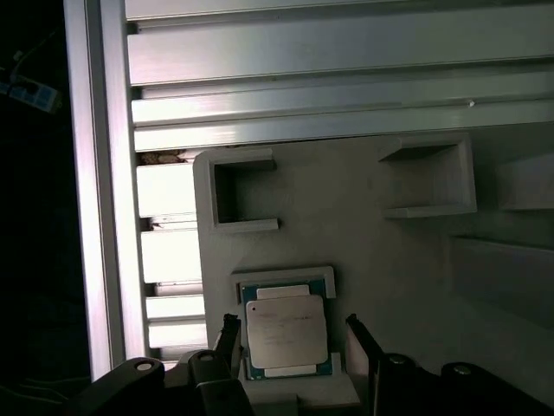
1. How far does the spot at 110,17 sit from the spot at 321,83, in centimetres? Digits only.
13.5
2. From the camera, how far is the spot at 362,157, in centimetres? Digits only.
19.9
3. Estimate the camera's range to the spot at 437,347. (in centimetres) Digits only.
19.9
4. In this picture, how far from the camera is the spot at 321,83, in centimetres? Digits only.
20.6
